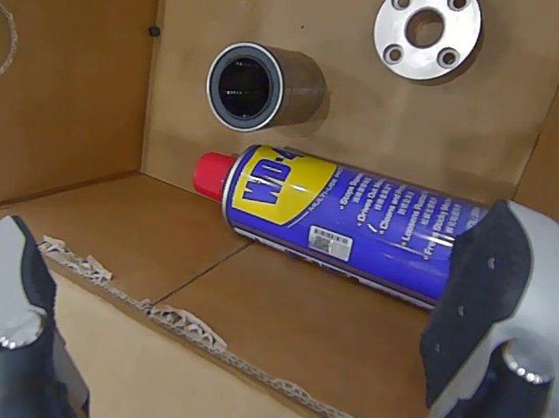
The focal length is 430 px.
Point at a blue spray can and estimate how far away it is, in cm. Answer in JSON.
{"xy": [379, 231], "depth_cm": 23.7}
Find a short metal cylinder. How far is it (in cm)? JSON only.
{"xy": [256, 87], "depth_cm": 28.0}
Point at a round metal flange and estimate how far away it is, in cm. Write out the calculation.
Pixel: (427, 28)
Opposite edges: (374, 27), (480, 27)
Span in the image = 480 - 374 = 106 px
True span ≈ 5.8 cm
Depth = focal length * true span / span in the image = 430 * 5.8 / 106 = 23.5 cm
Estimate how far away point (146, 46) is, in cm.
35.3
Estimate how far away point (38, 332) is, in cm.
8.4
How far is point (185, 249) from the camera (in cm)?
27.5
